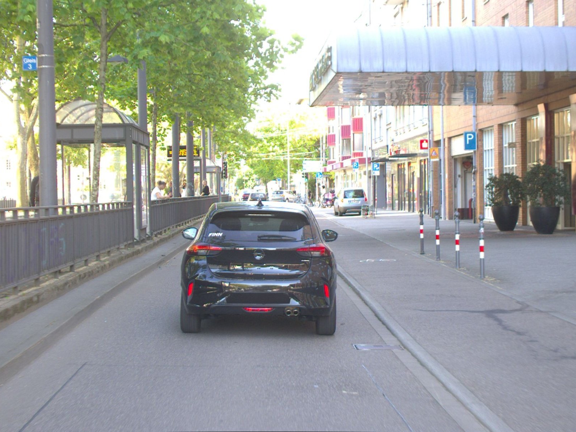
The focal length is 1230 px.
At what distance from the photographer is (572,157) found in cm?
3889

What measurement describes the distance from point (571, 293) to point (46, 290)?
740cm

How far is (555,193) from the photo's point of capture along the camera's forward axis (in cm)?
3573

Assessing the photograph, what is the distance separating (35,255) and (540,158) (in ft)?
103

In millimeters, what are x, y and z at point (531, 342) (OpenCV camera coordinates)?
(2453, 1266, 12504)

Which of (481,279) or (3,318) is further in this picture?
(481,279)

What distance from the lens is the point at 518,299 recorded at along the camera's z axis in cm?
1693

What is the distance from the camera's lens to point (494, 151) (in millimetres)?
51150

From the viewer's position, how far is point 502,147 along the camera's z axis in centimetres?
4992

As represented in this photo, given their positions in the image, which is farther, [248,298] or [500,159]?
[500,159]

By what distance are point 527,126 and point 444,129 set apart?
58.1ft

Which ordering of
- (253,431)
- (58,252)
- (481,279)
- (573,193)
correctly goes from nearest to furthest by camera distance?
1. (253,431)
2. (58,252)
3. (481,279)
4. (573,193)

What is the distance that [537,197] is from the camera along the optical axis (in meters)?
36.5

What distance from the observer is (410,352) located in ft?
40.7

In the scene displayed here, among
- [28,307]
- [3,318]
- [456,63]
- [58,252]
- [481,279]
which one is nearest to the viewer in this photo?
[3,318]

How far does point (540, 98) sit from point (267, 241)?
3104 centimetres

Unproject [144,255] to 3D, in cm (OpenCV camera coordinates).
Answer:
(-283, 76, 2425)

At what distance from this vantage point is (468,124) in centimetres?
5621

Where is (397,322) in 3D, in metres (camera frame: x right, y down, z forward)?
(1.30, 1.26, 14.68)

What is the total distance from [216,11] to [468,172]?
37628mm

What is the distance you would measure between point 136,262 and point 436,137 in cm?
4300

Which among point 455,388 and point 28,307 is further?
point 28,307

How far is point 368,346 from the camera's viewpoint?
12.8 meters
